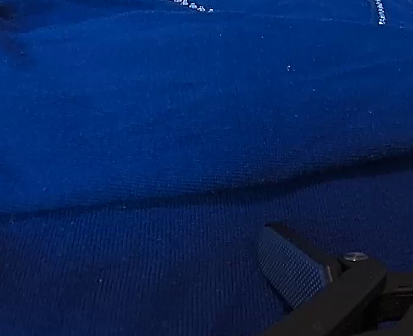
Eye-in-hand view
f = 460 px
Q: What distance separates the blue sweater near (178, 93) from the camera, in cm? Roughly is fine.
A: 19cm
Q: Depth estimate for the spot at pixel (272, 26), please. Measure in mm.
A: 249mm
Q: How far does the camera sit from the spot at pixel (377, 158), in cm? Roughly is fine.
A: 18cm
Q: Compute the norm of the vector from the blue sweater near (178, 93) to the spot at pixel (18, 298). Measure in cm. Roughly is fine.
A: 11cm
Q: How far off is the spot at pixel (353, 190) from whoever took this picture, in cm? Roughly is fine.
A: 17cm
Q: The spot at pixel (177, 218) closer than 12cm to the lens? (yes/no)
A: no
